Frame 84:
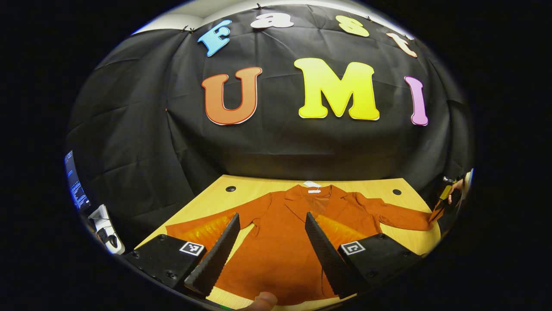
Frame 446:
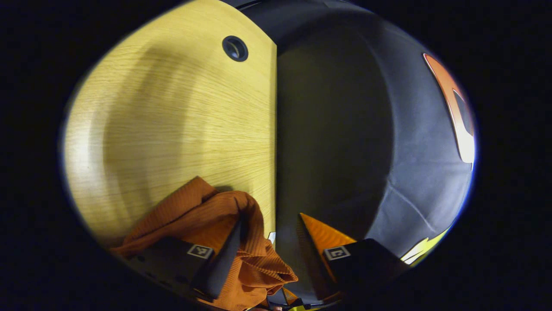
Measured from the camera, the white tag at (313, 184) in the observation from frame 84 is 65 cm away.
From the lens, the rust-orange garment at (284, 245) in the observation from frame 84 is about 31 cm away.
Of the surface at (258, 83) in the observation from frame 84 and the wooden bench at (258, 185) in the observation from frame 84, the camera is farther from the wooden bench at (258, 185) in the observation from frame 84.
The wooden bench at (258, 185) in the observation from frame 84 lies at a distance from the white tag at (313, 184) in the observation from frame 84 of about 27 cm.
